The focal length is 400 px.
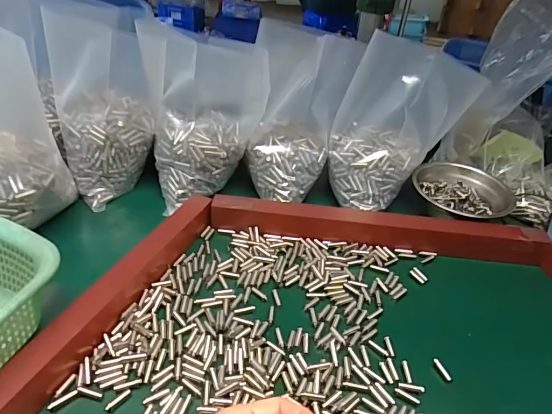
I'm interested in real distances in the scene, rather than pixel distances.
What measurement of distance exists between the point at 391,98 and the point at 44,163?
1.352 feet

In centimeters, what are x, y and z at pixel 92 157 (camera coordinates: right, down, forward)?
(-22.7, -6.2, 49.8)

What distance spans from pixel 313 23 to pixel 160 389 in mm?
2623

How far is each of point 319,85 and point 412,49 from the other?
0.11 metres

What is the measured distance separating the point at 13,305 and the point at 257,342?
0.20m

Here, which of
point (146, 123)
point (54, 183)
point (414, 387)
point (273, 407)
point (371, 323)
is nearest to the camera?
point (273, 407)

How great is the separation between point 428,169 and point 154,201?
0.38 meters

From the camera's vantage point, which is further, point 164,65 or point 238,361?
point 164,65

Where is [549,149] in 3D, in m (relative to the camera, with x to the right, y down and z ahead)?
(0.534, -0.112, 0.784)

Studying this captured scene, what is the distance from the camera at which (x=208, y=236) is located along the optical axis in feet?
1.57

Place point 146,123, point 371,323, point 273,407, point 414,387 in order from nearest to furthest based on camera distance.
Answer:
point 273,407 < point 414,387 < point 371,323 < point 146,123

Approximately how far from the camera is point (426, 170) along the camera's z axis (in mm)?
549

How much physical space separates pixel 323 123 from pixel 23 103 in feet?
1.14

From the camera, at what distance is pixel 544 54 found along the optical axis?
1.540 feet

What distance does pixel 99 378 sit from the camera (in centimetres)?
32.7

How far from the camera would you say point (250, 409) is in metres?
0.25

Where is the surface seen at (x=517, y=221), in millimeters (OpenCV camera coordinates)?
(339, 21, 562)

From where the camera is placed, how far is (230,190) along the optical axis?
1.860ft

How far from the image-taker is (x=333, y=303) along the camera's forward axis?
1.346 ft

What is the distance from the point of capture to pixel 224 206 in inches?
18.69

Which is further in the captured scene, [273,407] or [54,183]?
[54,183]

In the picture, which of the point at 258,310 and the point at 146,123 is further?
the point at 146,123

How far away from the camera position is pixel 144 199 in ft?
1.84
